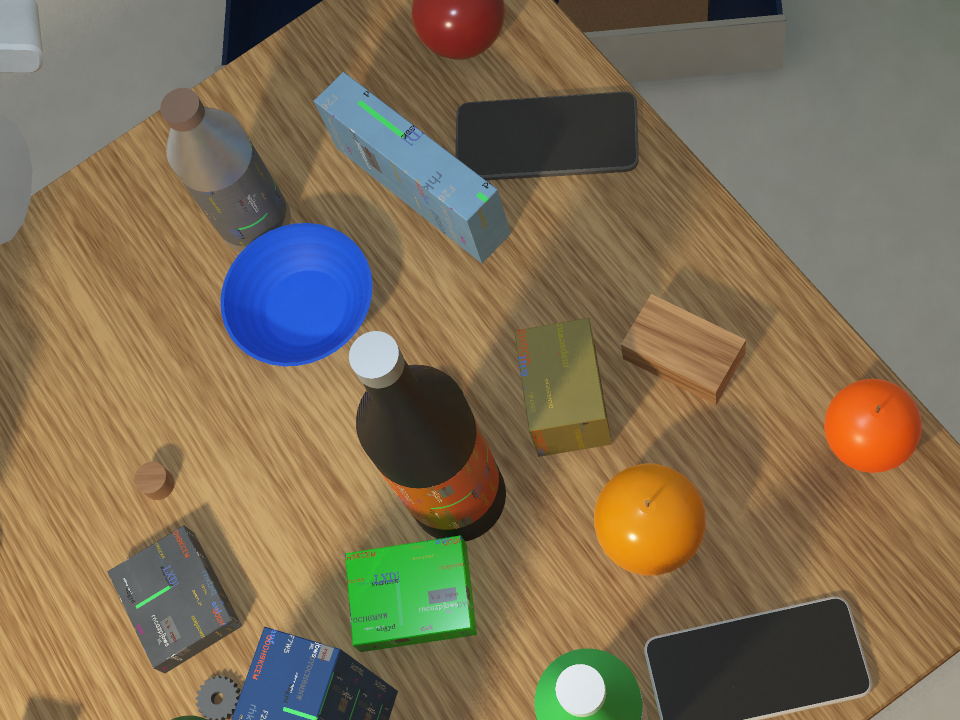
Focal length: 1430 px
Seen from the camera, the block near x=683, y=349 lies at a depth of 1101 mm.
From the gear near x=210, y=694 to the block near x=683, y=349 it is 446 mm.
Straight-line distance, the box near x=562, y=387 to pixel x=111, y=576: 380 mm.
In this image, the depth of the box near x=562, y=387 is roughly 1069 mm.
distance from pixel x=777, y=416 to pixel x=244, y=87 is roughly 560 mm
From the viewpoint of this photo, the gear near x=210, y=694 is 1082 mm away.
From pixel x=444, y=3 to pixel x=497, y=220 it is 197 mm.
